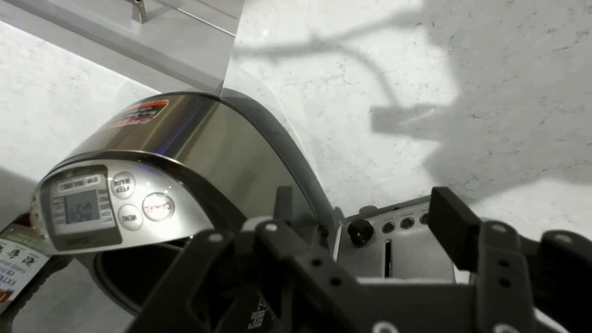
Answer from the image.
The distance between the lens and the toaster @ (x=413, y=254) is 341mm.
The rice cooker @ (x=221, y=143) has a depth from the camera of 297mm.
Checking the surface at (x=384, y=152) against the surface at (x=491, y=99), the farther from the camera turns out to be the surface at (x=384, y=152).
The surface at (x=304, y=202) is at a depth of 395mm.
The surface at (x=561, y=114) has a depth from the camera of 311mm.
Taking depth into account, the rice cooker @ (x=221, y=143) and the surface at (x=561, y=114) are 309mm apart.
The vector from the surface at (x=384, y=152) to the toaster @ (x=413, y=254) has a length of 113mm.
